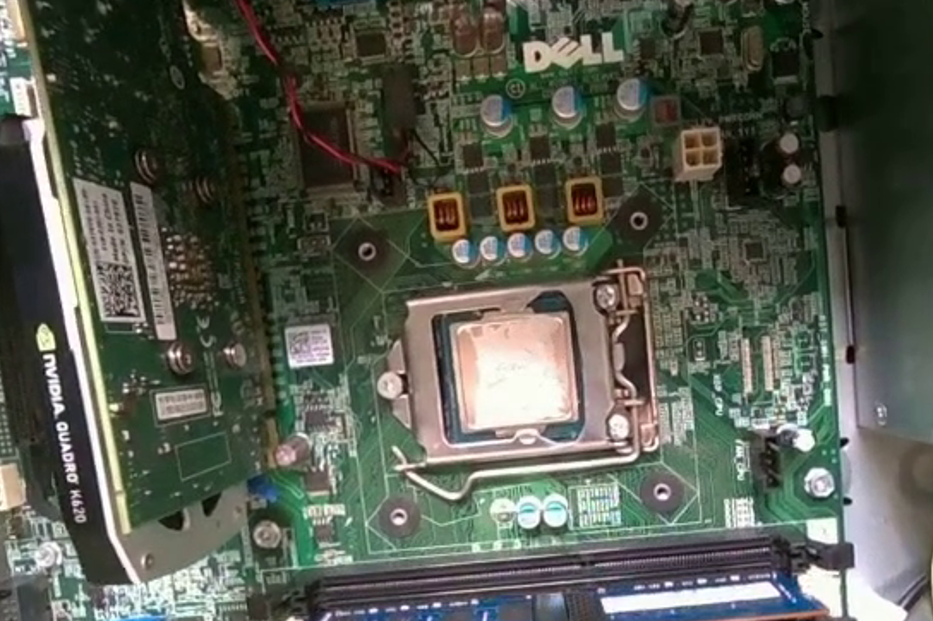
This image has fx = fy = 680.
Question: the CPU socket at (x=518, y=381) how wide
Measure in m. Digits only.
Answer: 0.051

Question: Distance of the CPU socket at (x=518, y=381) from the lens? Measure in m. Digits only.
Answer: 0.184

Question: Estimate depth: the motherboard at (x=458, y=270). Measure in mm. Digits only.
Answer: 185

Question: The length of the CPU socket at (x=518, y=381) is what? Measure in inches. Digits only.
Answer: 2.9

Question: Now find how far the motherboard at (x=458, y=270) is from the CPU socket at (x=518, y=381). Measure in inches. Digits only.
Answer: 1.4

